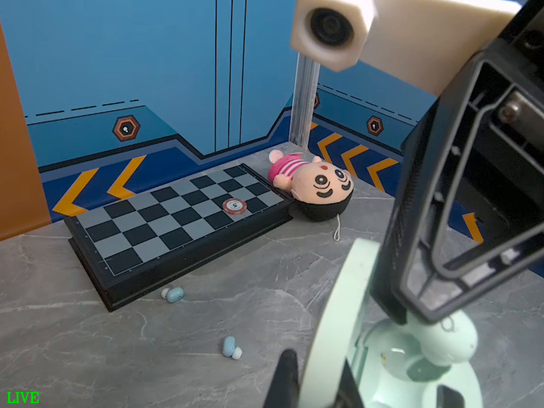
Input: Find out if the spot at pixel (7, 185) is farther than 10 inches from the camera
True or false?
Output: True.
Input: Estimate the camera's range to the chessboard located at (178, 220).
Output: Around 21.5 inches.
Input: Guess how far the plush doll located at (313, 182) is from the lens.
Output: Around 23.3 inches.
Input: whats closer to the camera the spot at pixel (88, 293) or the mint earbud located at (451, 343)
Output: The mint earbud located at (451, 343).
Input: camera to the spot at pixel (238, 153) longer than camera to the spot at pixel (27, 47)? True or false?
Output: True.
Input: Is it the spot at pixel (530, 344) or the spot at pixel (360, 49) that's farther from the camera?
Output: The spot at pixel (530, 344).
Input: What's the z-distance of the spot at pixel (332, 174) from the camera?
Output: Around 23.6 inches.
